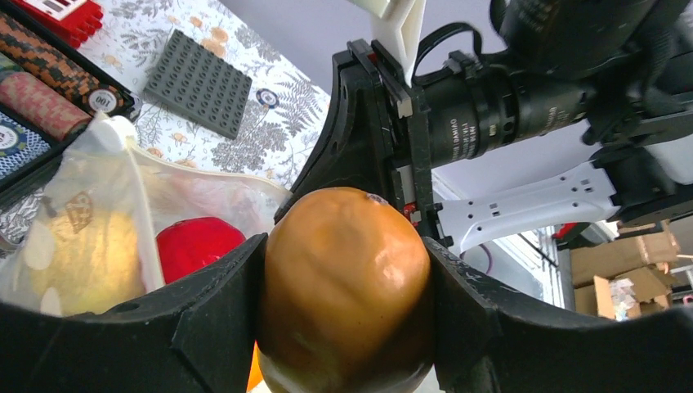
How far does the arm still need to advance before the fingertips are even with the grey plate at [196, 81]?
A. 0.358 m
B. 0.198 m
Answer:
A.
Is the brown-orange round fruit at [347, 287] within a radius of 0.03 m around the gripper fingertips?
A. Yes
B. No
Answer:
B.
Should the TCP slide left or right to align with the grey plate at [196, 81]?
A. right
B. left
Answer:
B.
